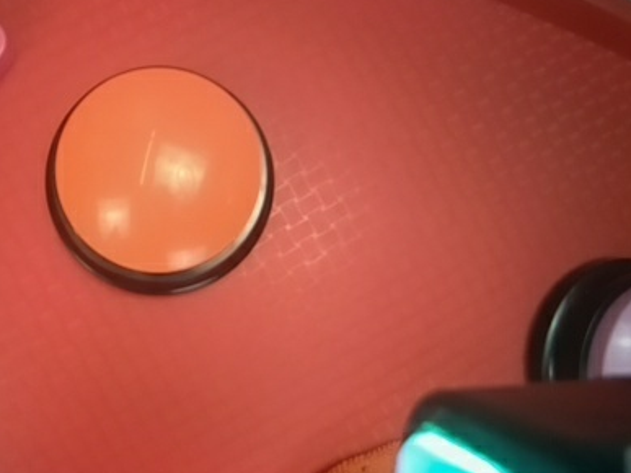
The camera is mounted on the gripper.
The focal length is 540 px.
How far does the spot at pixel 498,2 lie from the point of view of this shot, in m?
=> 0.25 m.
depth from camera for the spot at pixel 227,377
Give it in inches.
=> 8 in.
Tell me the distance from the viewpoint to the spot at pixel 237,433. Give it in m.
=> 0.21 m.
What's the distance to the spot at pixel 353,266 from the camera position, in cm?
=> 22 cm.
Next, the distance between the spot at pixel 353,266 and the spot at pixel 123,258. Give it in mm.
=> 94 mm.
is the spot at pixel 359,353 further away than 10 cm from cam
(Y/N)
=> Y.
